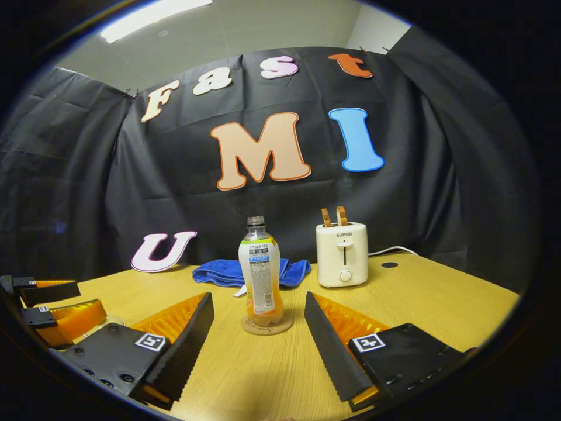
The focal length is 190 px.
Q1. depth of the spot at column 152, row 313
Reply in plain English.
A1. The spot at column 152, row 313 sits 29.7 cm from the camera.

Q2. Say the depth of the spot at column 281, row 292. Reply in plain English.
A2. Seen from the camera, the spot at column 281, row 292 lies at a depth of 46.3 cm.

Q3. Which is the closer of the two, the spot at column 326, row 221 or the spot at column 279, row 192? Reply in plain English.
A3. Between the spot at column 326, row 221 and the spot at column 279, row 192, the one more in the foreground is the spot at column 326, row 221.

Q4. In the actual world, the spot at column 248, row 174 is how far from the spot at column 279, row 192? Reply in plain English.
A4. The distance of the spot at column 248, row 174 from the spot at column 279, row 192 is about 15.3 cm.

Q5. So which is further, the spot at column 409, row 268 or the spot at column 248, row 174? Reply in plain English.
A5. Of the pair the spot at column 409, row 268 and the spot at column 248, row 174, the one farther out is the spot at column 248, row 174.

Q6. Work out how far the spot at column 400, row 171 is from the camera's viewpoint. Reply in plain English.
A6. Seen from the camera, the spot at column 400, row 171 lies at a depth of 65.8 cm.

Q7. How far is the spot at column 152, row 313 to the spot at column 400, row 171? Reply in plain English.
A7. The vector from the spot at column 152, row 313 to the spot at column 400, row 171 has a length of 99.1 cm.

